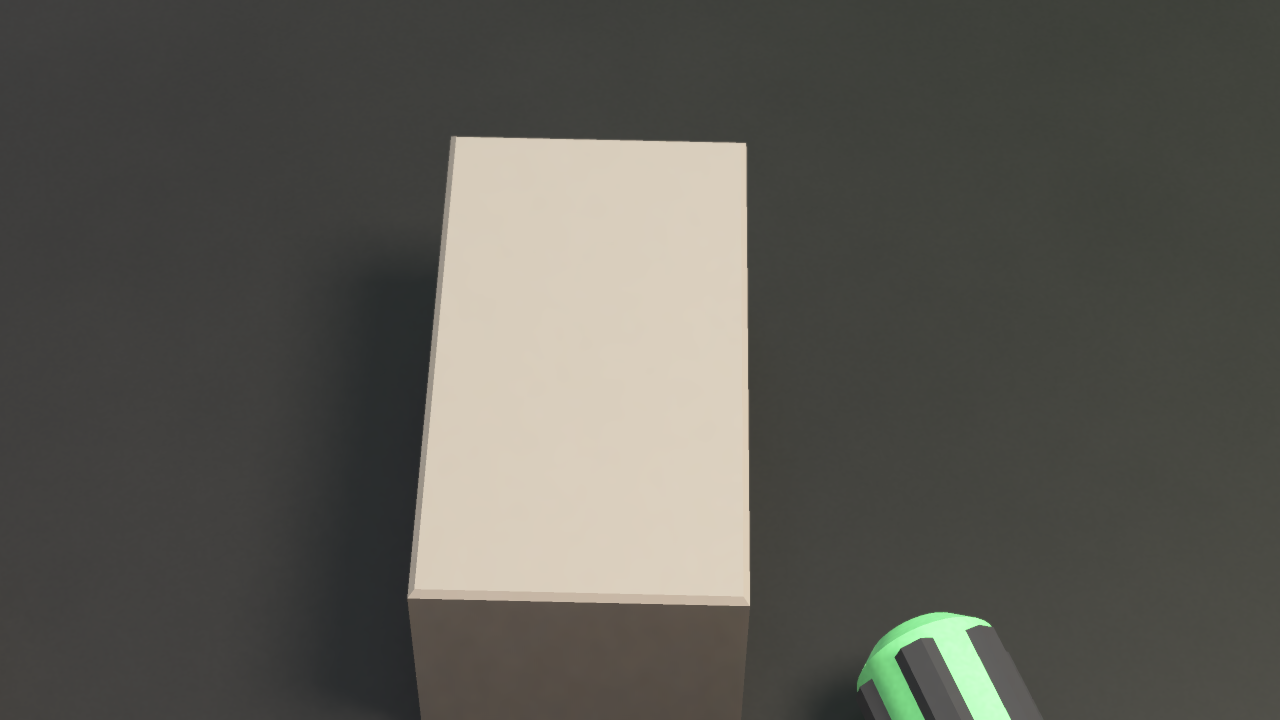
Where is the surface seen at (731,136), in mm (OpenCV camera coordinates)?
(14, -34, 379)

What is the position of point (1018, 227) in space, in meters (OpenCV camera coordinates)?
(0.056, -0.020, 0.368)

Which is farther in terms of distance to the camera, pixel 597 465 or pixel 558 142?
pixel 558 142

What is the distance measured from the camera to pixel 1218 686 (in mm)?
319

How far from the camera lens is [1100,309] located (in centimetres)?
35.8

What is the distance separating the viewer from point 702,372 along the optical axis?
0.312 m

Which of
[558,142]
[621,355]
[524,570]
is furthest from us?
[558,142]

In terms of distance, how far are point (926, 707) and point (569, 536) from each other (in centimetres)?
4.7

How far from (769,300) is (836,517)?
39 mm

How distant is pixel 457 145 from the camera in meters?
0.336

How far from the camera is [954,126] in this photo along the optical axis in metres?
0.381

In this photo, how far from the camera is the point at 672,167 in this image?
33.4 centimetres

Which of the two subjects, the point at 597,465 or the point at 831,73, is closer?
the point at 597,465

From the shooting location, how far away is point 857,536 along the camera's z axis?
1.092 ft

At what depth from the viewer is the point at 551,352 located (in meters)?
0.313

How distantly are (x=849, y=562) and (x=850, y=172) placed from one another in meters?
0.071

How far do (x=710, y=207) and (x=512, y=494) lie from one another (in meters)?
0.053

